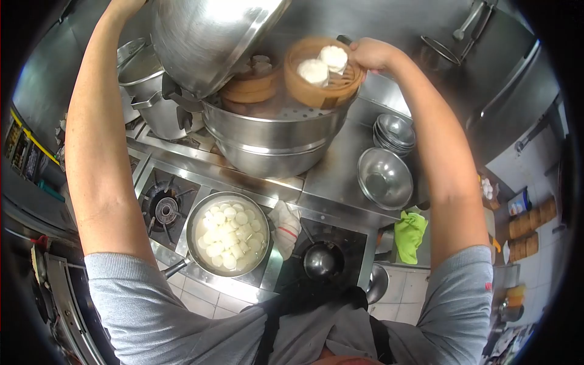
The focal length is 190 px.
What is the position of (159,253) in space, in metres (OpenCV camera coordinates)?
(-0.534, 0.297, 0.600)

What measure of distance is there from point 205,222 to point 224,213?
0.079 m

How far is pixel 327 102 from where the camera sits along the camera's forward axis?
0.333m

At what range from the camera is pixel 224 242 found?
0.601 m

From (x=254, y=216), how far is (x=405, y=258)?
22.17 inches

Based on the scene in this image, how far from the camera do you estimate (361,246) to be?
669 millimetres

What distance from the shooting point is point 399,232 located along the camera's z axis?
0.560m

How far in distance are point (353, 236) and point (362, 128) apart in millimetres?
444

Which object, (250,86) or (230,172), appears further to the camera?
(230,172)

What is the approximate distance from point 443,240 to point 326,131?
1.216ft

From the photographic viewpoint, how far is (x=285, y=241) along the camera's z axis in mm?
626

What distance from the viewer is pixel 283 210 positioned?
0.689 m

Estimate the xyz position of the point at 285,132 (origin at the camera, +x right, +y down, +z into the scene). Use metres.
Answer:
(-0.007, -0.121, 0.452)

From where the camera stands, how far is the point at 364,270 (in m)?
0.629

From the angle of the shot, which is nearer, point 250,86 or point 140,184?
point 250,86

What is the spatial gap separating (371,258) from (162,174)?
3.209ft

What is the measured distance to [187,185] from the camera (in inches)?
28.47

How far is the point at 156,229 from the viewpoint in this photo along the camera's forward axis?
2.127 feet

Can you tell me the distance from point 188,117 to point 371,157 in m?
0.544

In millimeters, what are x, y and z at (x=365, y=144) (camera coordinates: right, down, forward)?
(314, -148, 705)
